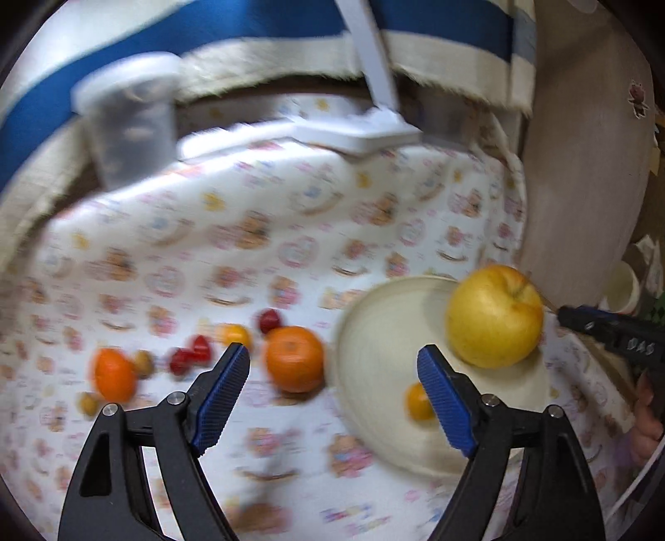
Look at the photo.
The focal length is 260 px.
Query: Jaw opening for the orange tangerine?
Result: 4 centimetres
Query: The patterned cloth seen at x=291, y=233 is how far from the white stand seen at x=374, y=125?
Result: 13 centimetres
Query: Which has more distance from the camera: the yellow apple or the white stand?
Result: the white stand
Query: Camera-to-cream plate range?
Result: 22 centimetres
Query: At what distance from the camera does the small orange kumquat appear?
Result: 14 centimetres
